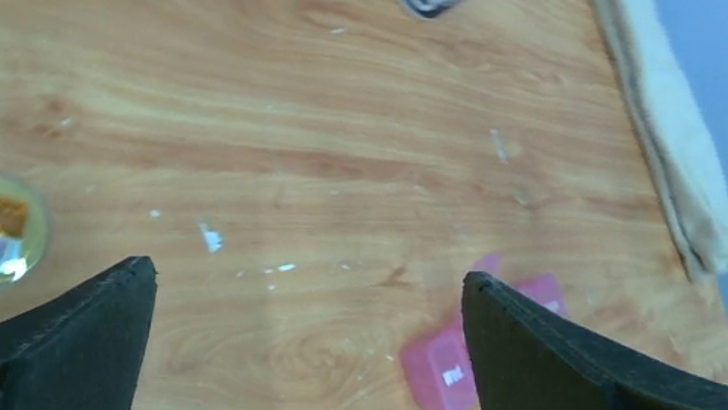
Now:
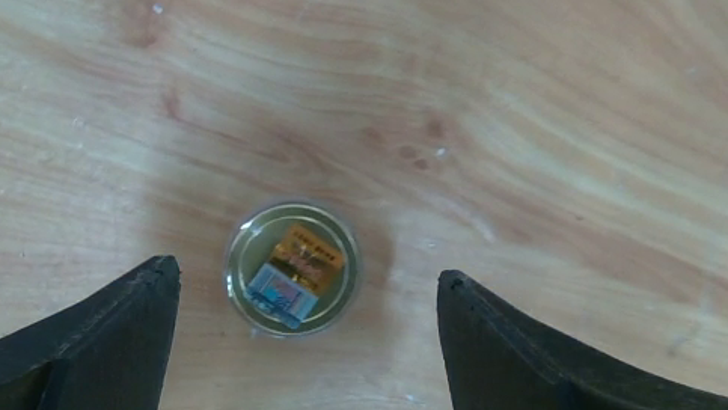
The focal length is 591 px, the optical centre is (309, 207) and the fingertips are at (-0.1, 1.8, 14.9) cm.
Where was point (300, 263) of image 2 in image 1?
out of view
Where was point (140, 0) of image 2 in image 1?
out of view
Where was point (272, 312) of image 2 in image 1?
out of view
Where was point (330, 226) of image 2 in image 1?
[7, 188]
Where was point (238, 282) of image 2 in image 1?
out of view
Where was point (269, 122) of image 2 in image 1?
out of view
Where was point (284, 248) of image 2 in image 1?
out of view
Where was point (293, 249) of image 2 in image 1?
out of view
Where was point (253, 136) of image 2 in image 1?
out of view
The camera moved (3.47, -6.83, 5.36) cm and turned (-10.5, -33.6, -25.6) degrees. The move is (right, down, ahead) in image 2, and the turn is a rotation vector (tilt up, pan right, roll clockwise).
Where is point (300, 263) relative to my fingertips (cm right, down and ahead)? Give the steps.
In image 1: out of view, so can't triangulate
Estimated depth ≈ 16.4 cm
Right of the camera = (x - centre x) · depth / focal length = (300 - 309) · 16.4 / 591 = -0.2 cm
Down from the camera = (y - centre y) · depth / focal length = (263 - 207) · 16.4 / 591 = 1.6 cm
From the fingertips = (right, down, depth) - fingertips = (-0.2, 1.6, 16.4) - (-0.1, 1.8, 14.9) = (-0.1, -0.2, 1.5) cm
If I closed now, would that point be between the fingertips? maybe
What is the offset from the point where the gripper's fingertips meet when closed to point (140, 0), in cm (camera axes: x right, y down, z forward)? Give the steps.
In image 1: out of view, so can't triangulate
Estimated depth ≈ 16.5 cm
Right of the camera = (x - centre x) · depth / focal length = (140 - 309) · 16.5 / 591 = -4.7 cm
Down from the camera = (y - centre y) · depth / focal length = (0 - 207) · 16.5 / 591 = -5.8 cm
From the fingertips = (right, down, depth) - fingertips = (-4.7, -5.8, 16.5) - (-0.1, 1.8, 14.9) = (-4.6, -7.6, 1.6) cm
If I closed now, would that point be between the fingertips? no
